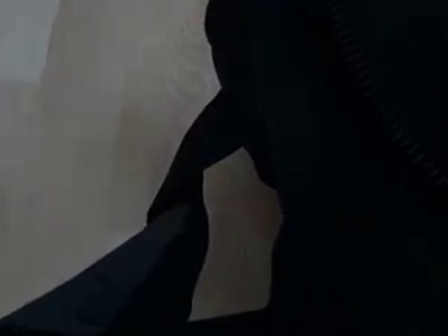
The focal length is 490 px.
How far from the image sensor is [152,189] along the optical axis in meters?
0.23

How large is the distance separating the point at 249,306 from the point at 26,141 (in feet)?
0.42

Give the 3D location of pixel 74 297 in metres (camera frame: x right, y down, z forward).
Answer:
(-0.020, 0.017, 0.066)

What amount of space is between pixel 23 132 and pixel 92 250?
0.228 feet

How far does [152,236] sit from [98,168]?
14.9 cm

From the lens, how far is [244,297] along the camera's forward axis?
0.21 m

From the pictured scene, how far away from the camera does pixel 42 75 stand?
25.2cm

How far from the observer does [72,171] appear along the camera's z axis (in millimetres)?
228

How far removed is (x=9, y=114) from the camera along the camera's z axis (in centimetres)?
23.9

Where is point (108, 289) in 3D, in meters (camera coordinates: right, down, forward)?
(-0.016, 0.017, 0.068)

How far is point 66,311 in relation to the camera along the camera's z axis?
6.3 centimetres

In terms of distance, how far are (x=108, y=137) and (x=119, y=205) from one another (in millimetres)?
37

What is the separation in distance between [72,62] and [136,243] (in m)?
0.20

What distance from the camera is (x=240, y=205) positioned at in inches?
8.96

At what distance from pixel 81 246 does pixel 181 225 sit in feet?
0.42

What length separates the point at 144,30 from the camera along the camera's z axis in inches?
10.78

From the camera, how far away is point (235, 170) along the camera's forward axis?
0.775ft

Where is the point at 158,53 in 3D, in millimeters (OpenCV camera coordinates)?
(-36, -63, 267)
